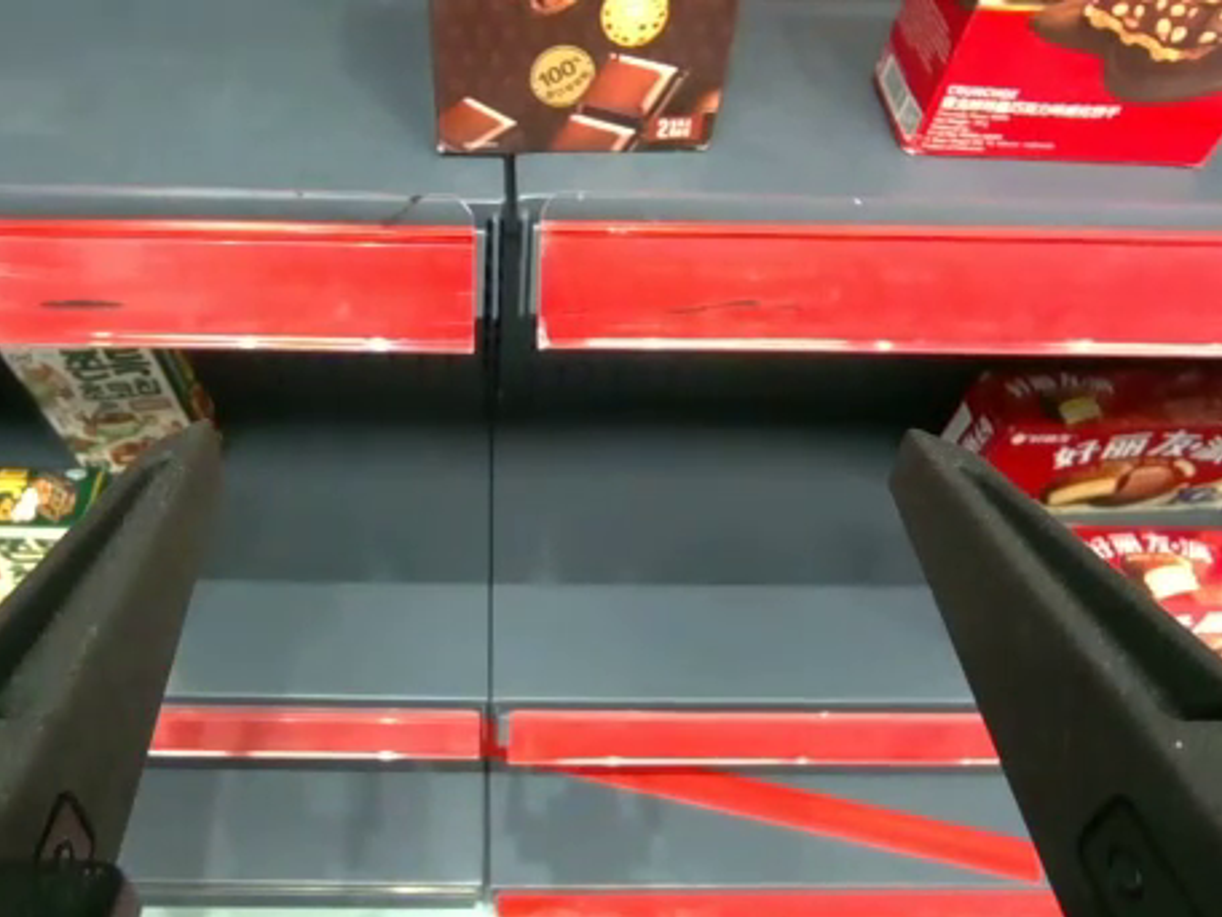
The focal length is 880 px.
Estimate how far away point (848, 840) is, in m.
0.924
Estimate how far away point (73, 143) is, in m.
0.290
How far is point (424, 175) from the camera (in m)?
0.285
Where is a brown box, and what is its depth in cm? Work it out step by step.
Position in the image: (566, 76)
Endpoints: (435, 76), (724, 76)
Apparent size = 724 - 435 = 289 px
Actual size ≈ 9.2 cm
Distance = focal length × actual size / apparent size = 880 × 9.2 / 289 = 28.0 cm
